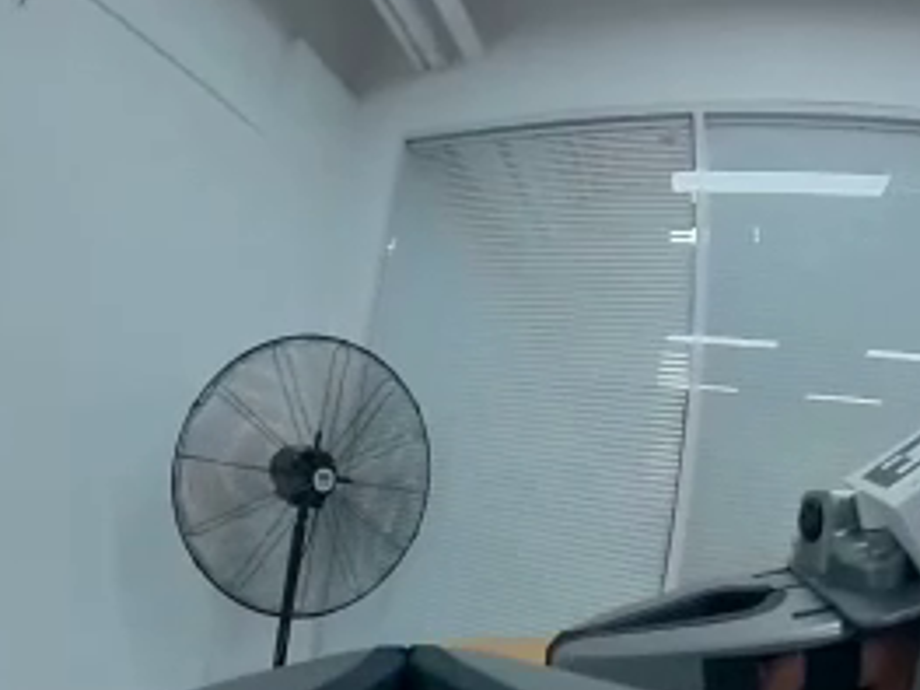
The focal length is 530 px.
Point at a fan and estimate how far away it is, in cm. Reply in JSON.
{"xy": [302, 460], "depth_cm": 151.7}
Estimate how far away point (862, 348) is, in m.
1.287
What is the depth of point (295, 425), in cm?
152.7
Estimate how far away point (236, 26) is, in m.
1.613
